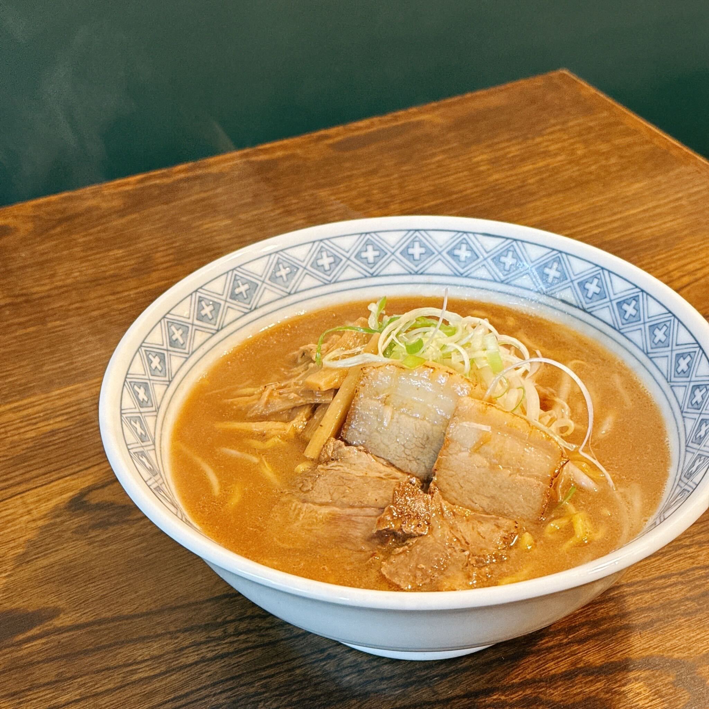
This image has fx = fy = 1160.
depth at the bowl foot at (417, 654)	15.0 inches
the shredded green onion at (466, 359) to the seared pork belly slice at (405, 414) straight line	1.4 inches
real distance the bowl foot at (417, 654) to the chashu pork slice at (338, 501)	2.4 inches
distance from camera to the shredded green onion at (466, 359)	17.5 inches
